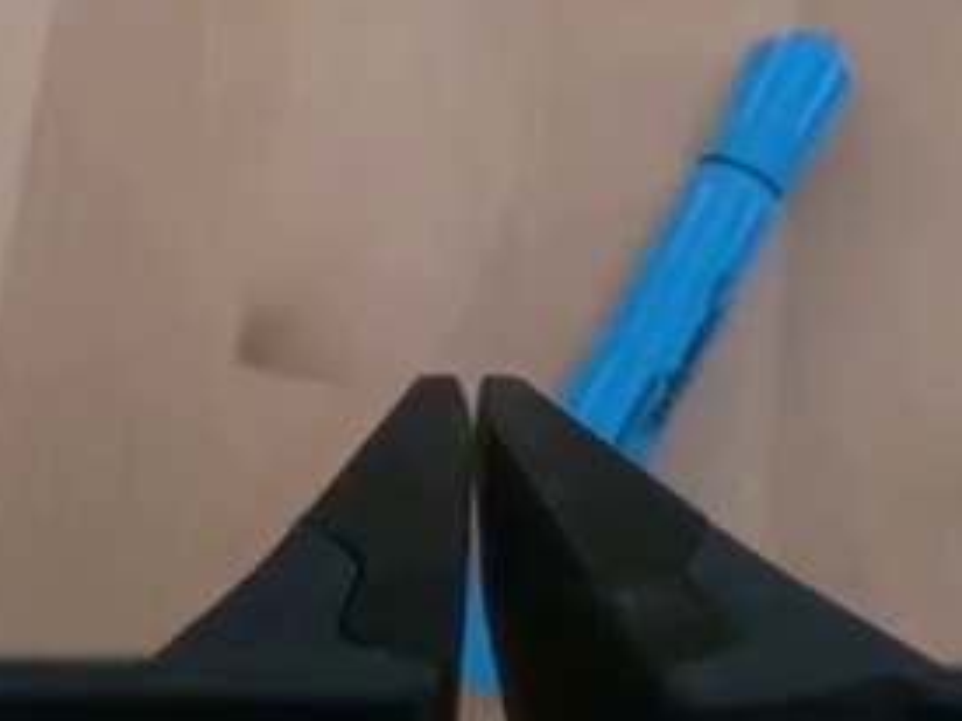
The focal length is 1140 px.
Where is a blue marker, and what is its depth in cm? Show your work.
Position in the image: (792, 85)
Edge pixels: (669, 215), (752, 260)
Apparent span = √((752 − 669)² + (260 − 215)²) = 94 px
Actual span ≈ 1.5 cm
Distance from the camera = focal length × actual span / apparent span = 1140 × 1.5 / 94 = 18.2 cm
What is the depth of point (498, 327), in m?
0.201
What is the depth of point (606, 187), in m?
0.203
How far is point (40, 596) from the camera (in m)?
0.201
